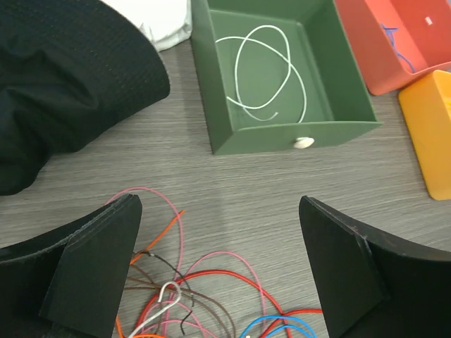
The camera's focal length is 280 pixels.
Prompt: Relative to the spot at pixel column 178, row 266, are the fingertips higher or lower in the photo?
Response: higher

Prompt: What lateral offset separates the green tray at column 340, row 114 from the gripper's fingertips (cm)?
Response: right: 15.3

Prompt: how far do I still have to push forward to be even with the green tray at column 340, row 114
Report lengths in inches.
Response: 7.9

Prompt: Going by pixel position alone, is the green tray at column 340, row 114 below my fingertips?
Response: no

